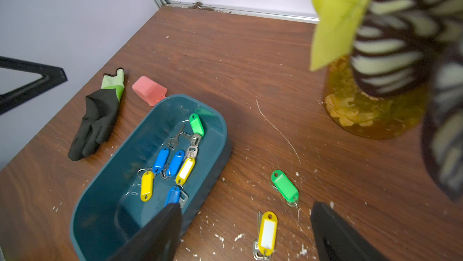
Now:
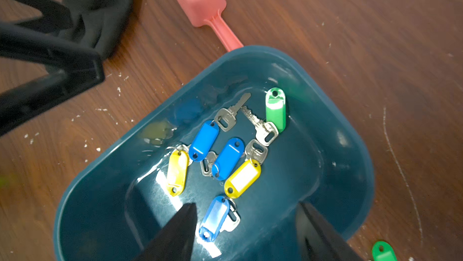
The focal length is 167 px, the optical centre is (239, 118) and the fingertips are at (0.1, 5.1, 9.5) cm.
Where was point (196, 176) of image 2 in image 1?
[158, 182]
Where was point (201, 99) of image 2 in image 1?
[153, 135]
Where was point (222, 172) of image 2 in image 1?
[173, 172]
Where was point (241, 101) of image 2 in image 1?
[179, 130]
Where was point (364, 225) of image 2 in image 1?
[262, 165]
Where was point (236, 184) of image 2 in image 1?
[182, 175]
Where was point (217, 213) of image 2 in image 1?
[173, 197]
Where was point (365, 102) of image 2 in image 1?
[246, 102]
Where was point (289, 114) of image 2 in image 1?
[205, 124]
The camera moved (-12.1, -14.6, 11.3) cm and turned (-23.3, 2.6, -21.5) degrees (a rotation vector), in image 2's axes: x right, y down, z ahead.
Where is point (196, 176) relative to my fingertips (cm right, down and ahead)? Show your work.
Match in image 1: (158, 182)
Lens distortion: small
Without the rotation = (158, 182) rotated by (23.3, -2.6, 21.5) degrees = (146, 79)
Disparity in y = 79 − 176 = -97 px
Pixels from centre = 79 − 118 = -39 px
Depth = (focal length × move down − pixels from centre × move ahead) ÷ disparity = (167 × (-14.6) − (-39) × 11.3) ÷ (-97) = (-2438.2 − (-440.7)) ÷ (-97) = -1997.5 ÷ (-97) = 20.6 cm
Right of the camera ≈ -5.4 cm
Down from the camera ≈ 6.7 cm
From the fingertips = (right, down, depth) − fingertips = (-5.4, 6.7, 20.6) − (0.1, 5.1, 9.5) = (-5.5, 1.6, 11.1) cm
Between the fingers? no
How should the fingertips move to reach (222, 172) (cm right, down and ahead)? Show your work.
Match in image 1: (173, 172)
Lens distortion: small
Without the rotation = (173, 172) rotated by (23.3, -2.6, 21.5) degrees = (163, 75)
Disparity in y = 75 − 172 = -97 px
Pixels from centre = 75 − 118 = -43 px
Depth = (focal length × move down − pixels from centre × move ahead) ÷ disparity = (167 × (-14.6) − (-43) × 11.3) ÷ (-97) = (-2438.2 − (-485.9)) ÷ (-97) = -1952.3 ÷ (-97) = 20.1 cm
Right of the camera ≈ -2.1 cm
Down from the camera ≈ 6.1 cm
From the fingertips = (right, down, depth) − fingertips = (-2.1, 6.1, 20.1) − (0.1, 5.1, 9.5) = (-2.2, 1.0, 10.6) cm
Between the fingers? no
